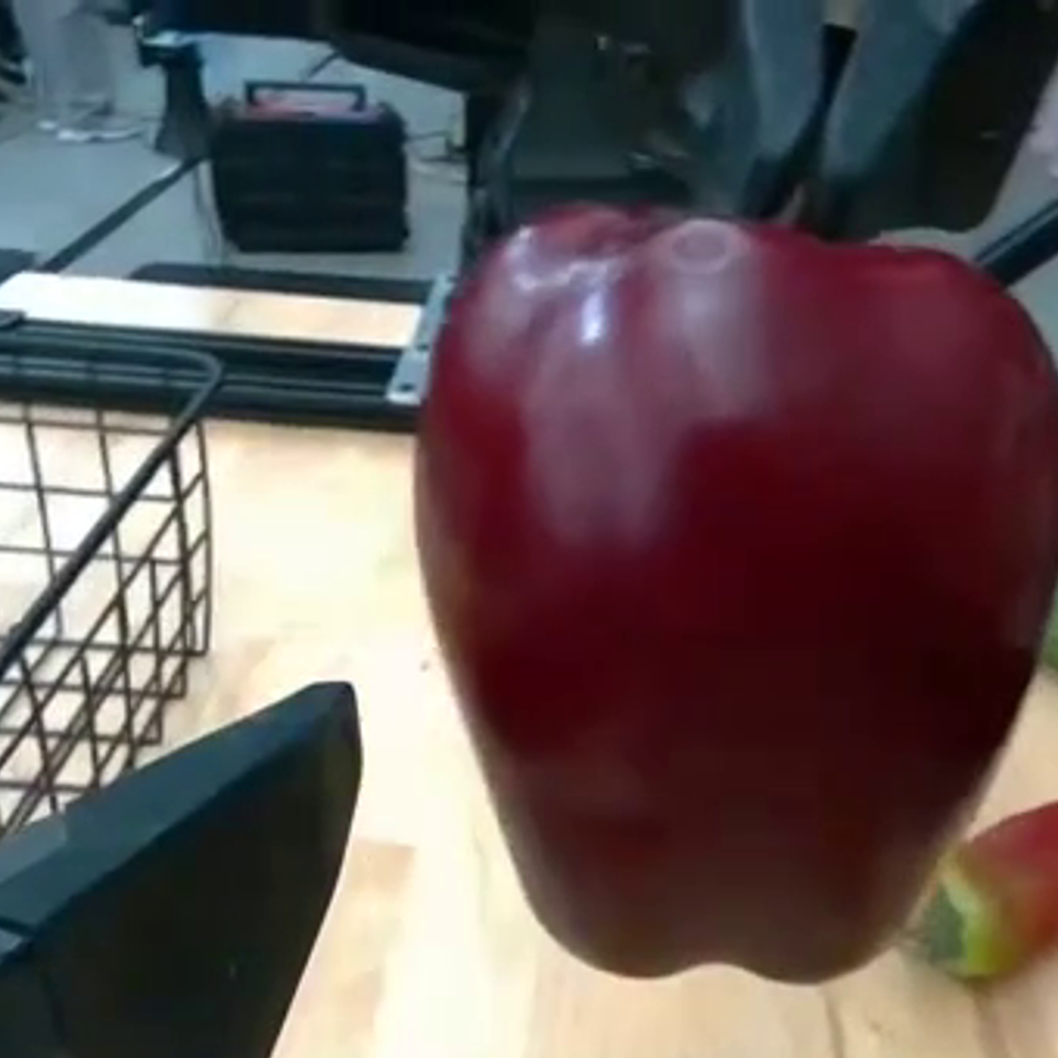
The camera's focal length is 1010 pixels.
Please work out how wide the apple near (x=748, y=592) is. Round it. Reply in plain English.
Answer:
The apple near (x=748, y=592) is approximately 2 inches in width.
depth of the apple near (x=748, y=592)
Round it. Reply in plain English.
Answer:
From where the picture was taken, the apple near (x=748, y=592) is about 3 inches away.
